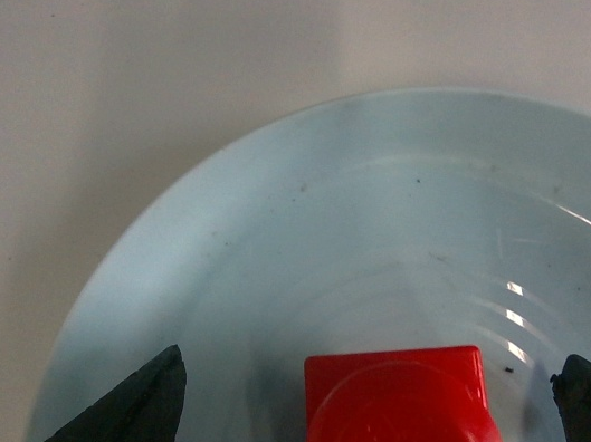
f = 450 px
| fingertip distance (the red block at pixel (x=402, y=436)) (m) | 0.034 |
